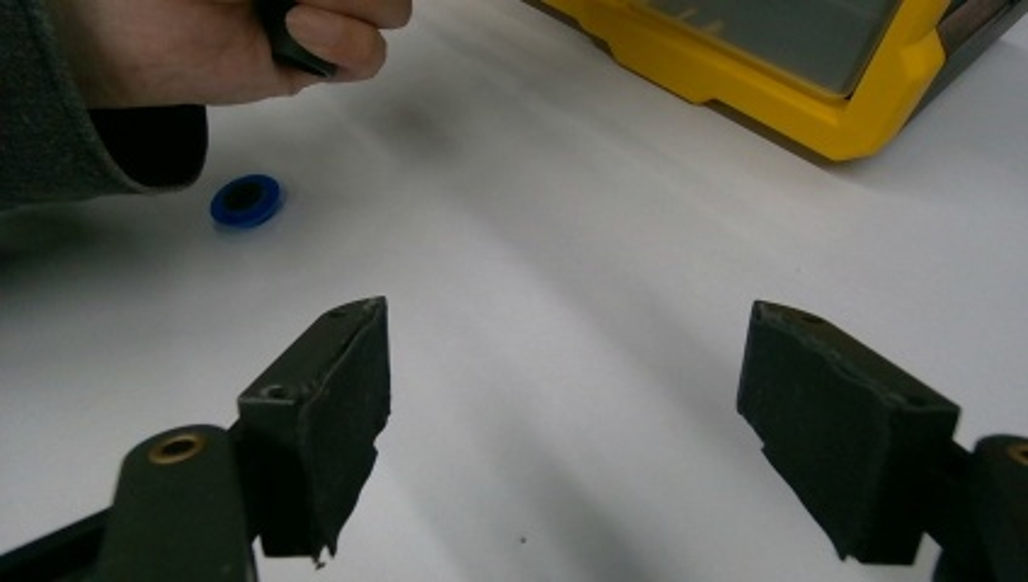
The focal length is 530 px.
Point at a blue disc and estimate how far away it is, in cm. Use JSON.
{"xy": [248, 200], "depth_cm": 22.5}
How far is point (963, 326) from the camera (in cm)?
17.3
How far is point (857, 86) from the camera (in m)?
0.20
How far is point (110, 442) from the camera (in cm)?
17.3
